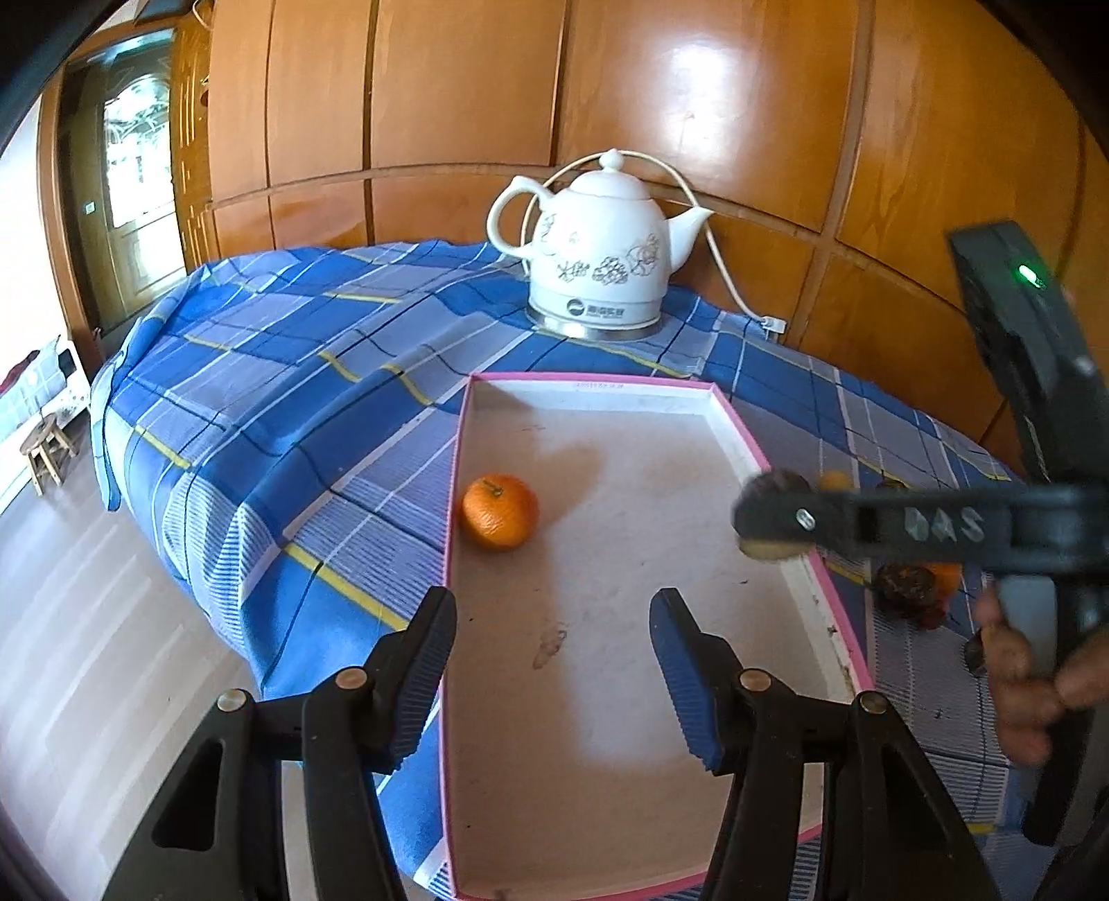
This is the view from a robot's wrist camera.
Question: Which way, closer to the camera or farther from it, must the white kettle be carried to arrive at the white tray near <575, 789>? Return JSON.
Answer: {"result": "closer"}

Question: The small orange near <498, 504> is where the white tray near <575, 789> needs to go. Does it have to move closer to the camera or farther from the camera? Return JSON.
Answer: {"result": "farther"}

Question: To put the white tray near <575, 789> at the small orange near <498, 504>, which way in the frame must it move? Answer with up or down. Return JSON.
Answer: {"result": "up"}

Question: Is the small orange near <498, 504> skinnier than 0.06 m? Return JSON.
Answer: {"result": true}

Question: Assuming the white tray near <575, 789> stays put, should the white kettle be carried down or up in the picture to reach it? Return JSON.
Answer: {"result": "down"}

